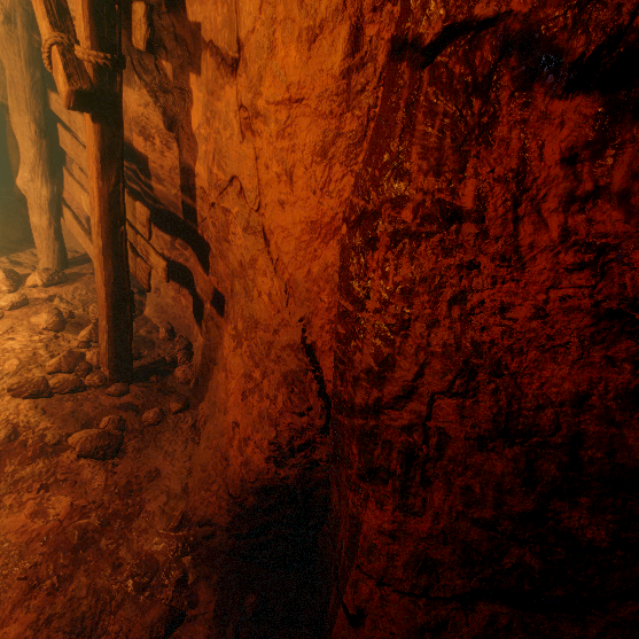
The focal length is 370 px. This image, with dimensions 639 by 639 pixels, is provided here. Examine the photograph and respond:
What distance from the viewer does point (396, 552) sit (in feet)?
5.63

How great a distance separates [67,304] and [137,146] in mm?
2510

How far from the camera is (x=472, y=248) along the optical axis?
4.18 feet

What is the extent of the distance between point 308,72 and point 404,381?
1478 millimetres

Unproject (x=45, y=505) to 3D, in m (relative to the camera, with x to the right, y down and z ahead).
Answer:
(-2.13, 1.45, 2.91)

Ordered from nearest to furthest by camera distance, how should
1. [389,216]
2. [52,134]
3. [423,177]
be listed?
[423,177]
[389,216]
[52,134]

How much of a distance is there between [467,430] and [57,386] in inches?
148

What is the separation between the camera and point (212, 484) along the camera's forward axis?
2852 millimetres

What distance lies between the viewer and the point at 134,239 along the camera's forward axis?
10.8ft

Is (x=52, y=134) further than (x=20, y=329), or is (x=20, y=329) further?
(x=52, y=134)

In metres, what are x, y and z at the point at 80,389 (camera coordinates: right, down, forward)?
(-2.35, 0.69, 3.69)

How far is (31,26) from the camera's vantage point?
3.98 m

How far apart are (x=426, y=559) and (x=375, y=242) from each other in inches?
57.4

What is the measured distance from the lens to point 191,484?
314 centimetres

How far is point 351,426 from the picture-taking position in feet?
6.04

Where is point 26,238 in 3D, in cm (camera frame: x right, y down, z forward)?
(-462, -128, 598)

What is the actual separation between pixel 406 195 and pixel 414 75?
1.35ft

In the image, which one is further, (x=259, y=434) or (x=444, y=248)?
(x=259, y=434)

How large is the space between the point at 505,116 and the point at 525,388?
2.91 feet

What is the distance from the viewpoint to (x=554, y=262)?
1.10 meters

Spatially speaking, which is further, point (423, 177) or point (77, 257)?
point (77, 257)

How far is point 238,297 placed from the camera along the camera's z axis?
3.09m

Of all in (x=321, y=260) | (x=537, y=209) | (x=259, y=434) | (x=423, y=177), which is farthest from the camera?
(x=259, y=434)
